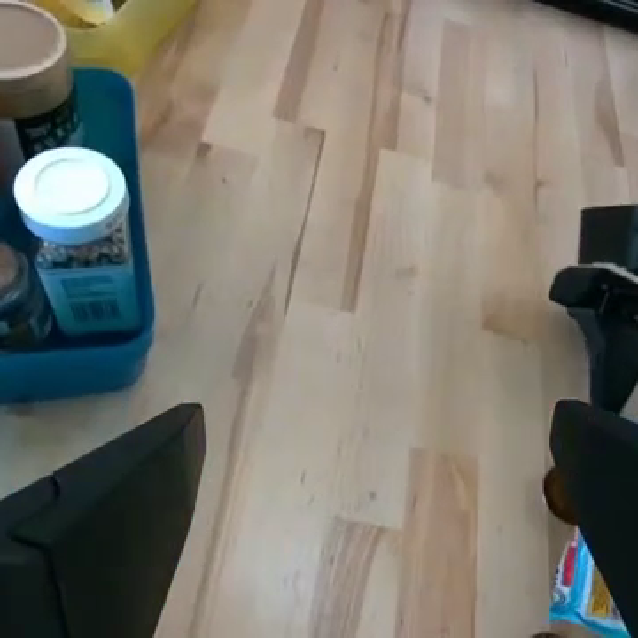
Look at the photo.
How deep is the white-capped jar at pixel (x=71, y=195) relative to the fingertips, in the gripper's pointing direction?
14.8 centimeters
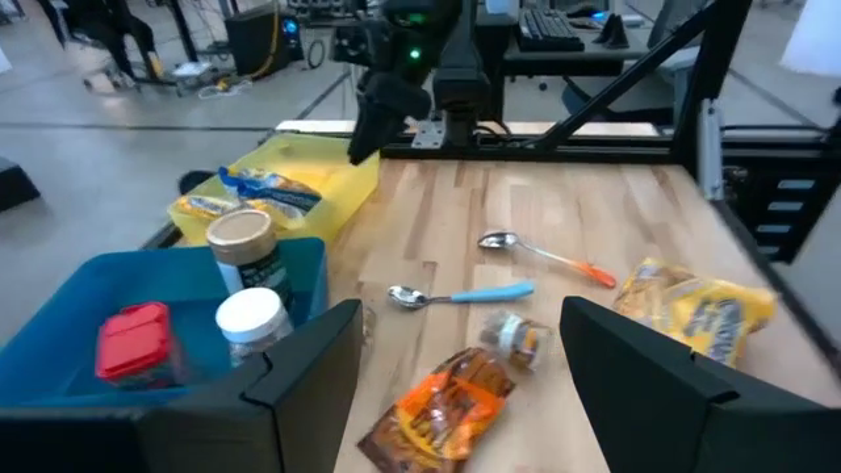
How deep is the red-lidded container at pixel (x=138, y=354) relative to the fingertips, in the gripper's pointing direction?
16.8 centimeters
